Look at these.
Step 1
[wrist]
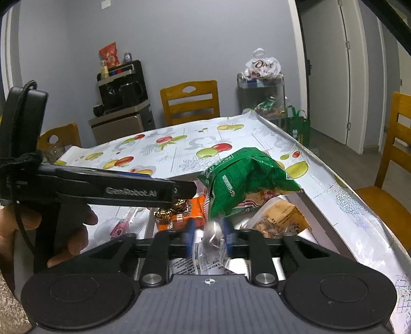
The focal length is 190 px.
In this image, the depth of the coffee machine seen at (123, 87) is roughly 122 cm.
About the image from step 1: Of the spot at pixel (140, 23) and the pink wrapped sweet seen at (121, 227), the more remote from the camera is the spot at pixel (140, 23).
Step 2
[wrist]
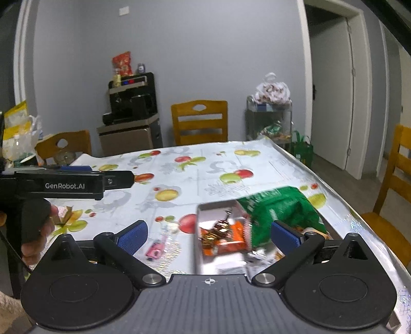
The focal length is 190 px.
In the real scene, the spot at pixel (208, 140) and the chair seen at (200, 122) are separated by 15 cm, point to point.
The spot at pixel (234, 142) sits 76 cm from the camera.
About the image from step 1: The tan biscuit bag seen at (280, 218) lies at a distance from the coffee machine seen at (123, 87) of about 144 cm.
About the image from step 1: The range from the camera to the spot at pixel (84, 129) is 149 cm.
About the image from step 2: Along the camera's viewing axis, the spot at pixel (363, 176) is 186 cm out.
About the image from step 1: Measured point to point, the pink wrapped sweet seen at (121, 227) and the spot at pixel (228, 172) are 18 cm apart.
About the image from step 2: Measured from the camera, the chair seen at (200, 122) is 138 cm away.
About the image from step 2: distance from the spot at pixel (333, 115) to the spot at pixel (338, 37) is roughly 109 cm
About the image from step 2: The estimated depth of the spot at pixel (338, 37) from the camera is 147 cm.
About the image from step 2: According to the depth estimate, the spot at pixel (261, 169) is 51 cm from the camera.
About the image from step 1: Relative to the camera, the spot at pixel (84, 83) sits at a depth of 130 cm.
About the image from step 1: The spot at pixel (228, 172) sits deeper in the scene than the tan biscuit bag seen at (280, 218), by 5 cm.
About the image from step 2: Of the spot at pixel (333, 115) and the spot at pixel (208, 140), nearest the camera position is the spot at pixel (208, 140).
